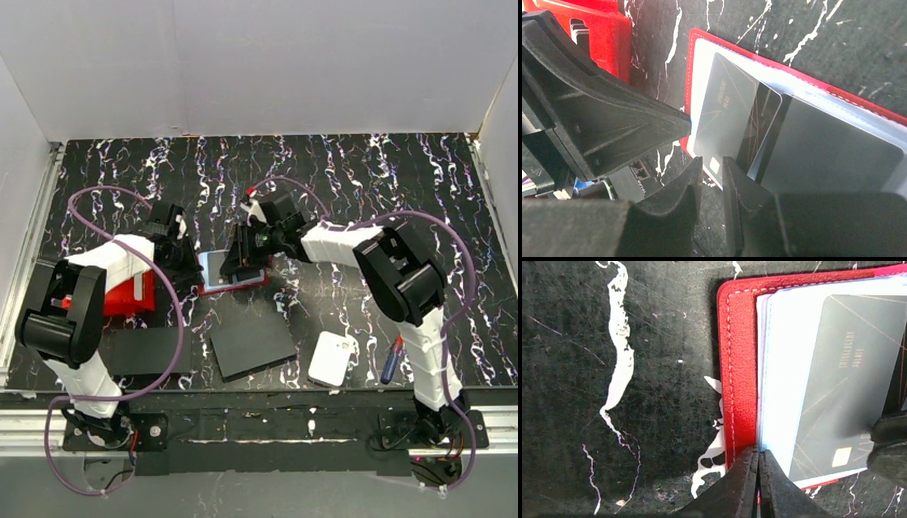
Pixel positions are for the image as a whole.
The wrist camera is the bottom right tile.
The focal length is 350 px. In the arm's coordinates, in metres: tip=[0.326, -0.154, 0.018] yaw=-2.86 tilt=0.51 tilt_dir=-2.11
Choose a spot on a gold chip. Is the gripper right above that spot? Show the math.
Gold chip: at (842, 457)
Where the gripper would land: (753, 450)
Gap right in the picture ≈ 0.042 m
Gap up in the picture ≈ -0.010 m
Picture right, in the arm's axes = (cos(yaw), sin(yaw)) = (cos(-2.86), sin(-2.86)) = (-0.961, -0.278)
Picture up, in the arm's axes = (-sin(yaw), cos(yaw)) = (0.278, -0.961)
Move = gap right * picture right + gap up * picture up = 0.042 * (-0.961, -0.278) + (-0.010) * (0.278, -0.961) = (-0.043, -0.002) m
Target = tip + move = (0.326, -0.154) + (-0.043, -0.002) = (0.283, -0.156) m
Length of the move = sqrt((-0.043)^2 + (-0.002)^2) = 0.043 m
Lined up (within 0.02 m)? 0.043 >= 0.02, so no
